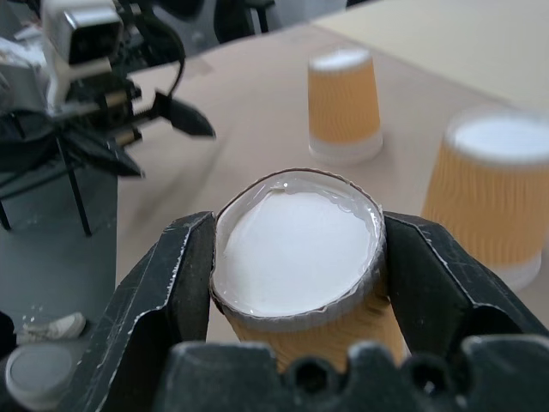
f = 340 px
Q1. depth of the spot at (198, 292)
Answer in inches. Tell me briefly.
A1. The spot at (198, 292) appears at a camera distance of 3.3 in.

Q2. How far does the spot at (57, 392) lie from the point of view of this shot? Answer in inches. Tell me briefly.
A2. The camera sees the spot at (57, 392) at a depth of 13.9 in.

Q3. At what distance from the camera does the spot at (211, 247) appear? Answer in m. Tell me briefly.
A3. The depth of the spot at (211, 247) is 0.103 m.

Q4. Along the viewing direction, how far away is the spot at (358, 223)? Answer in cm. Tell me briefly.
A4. The distance from the camera to the spot at (358, 223) is 9.7 cm.

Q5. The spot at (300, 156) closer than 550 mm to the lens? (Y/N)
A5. Y

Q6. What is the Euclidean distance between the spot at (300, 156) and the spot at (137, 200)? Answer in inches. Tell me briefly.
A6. From the spot at (300, 156) to the spot at (137, 200) it is 6.7 in.

